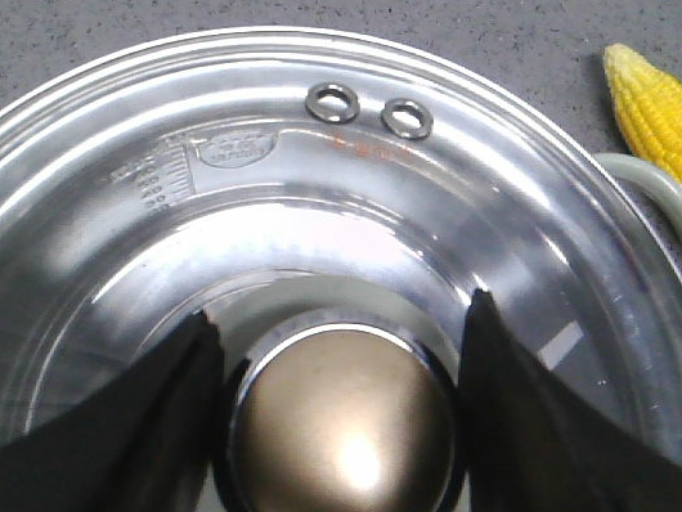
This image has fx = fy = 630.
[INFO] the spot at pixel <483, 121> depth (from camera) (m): 0.203
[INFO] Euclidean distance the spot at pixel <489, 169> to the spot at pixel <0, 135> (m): 0.146
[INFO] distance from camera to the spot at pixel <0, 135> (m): 0.172
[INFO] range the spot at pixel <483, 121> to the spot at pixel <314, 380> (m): 0.126
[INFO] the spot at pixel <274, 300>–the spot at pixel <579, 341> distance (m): 0.101
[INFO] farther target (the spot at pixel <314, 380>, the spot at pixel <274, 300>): spot at pixel <274, 300>
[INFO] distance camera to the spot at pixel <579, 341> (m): 0.208
